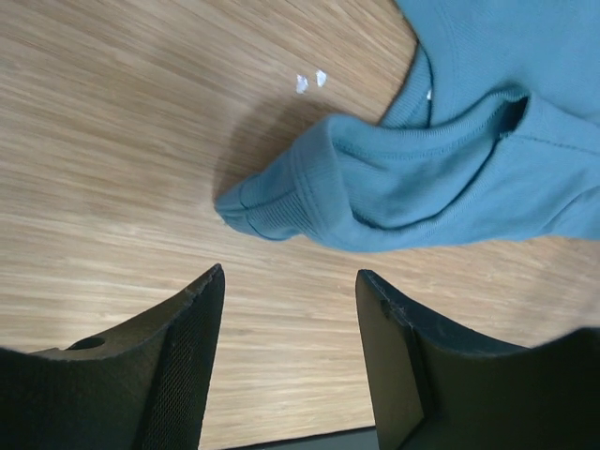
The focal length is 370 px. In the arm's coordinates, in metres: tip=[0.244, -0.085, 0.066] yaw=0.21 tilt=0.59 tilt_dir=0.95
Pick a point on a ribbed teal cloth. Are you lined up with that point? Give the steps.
Ribbed teal cloth: at (492, 158)
Where the gripper would land: (263, 237)
Error right in the picture ≈ 0.160 m
Error up in the picture ≈ 0.014 m
Picture right, in the arm's axes = (cos(yaw), sin(yaw)) = (cos(0.21), sin(0.21)) = (0.978, 0.208)
Picture up, in the arm's axes = (-sin(yaw), cos(yaw)) = (-0.208, 0.978)
Move = error right * picture right + error up * picture up = 0.160 * (0.978, 0.208) + 0.014 * (-0.208, 0.978) = (0.154, 0.047) m
Target = tip + move = (0.244, -0.085) + (0.154, 0.047) = (0.398, -0.038) m
Distance to move = sqrt(0.154^2 + 0.047^2) = 0.161 m
Lined up (within 0.02 m)? 0.161 >= 0.02, so no
